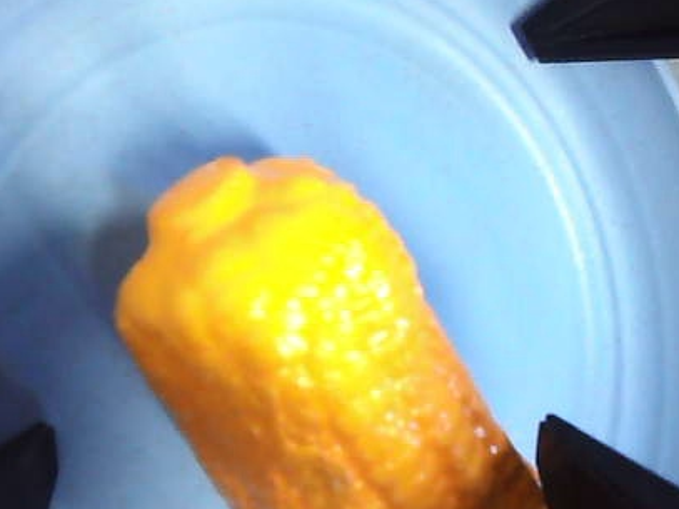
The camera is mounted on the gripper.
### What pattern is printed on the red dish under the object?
The dish is light blue, not red.

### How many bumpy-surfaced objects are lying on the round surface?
There is one.

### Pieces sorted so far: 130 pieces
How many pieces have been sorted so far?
So far, 130 pieces have been sorted.

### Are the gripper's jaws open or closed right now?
The gripper is open.

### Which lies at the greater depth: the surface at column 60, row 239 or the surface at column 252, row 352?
the surface at column 60, row 239

